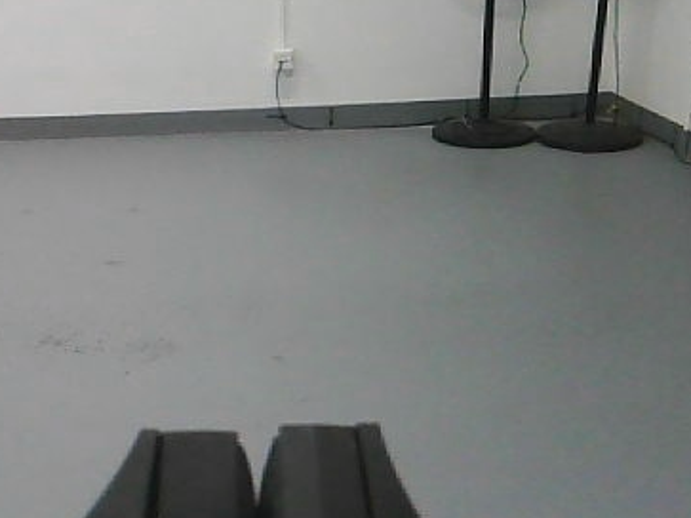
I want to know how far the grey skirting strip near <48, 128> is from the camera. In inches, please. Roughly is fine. 148
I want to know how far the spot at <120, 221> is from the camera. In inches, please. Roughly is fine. 111
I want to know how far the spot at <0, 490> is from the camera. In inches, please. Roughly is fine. 62
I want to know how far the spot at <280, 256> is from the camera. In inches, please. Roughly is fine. 102
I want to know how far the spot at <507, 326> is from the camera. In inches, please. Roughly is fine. 87
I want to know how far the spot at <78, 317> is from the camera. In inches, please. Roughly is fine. 87
